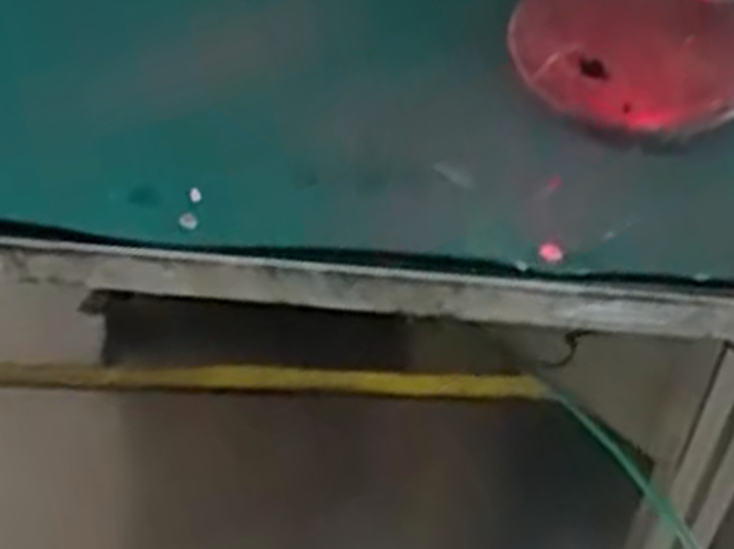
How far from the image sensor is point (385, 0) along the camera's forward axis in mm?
564

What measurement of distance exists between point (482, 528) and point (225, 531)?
0.283m

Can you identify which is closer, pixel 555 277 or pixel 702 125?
pixel 555 277

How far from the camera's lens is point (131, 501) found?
4.436 feet

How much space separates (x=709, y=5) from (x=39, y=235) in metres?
0.283

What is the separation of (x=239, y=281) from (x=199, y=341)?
0.904 metres

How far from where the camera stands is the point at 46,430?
1349 millimetres

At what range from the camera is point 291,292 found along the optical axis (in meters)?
0.443

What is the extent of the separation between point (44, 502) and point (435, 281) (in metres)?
1.016

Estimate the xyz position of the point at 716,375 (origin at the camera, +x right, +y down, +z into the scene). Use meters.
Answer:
(0.193, 0.056, 0.706)

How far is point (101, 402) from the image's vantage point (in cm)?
134.3

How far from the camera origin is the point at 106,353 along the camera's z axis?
136.0cm

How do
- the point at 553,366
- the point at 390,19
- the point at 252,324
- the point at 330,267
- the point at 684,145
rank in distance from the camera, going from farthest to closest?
1. the point at 252,324
2. the point at 553,366
3. the point at 390,19
4. the point at 684,145
5. the point at 330,267

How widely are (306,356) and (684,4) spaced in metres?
0.839

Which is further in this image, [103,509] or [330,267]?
[103,509]

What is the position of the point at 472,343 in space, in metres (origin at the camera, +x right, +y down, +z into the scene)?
(0.108, 0.071, 1.301)

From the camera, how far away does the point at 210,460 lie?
52.72 inches

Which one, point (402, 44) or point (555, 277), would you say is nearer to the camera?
point (555, 277)

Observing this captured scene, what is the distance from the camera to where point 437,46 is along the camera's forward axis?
1.828ft

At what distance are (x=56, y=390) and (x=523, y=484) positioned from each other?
513 millimetres

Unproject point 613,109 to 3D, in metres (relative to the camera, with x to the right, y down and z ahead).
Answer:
(0.094, -0.062, 0.492)

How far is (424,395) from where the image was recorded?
1.344 meters

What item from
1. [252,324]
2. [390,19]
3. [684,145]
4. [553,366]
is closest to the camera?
[684,145]
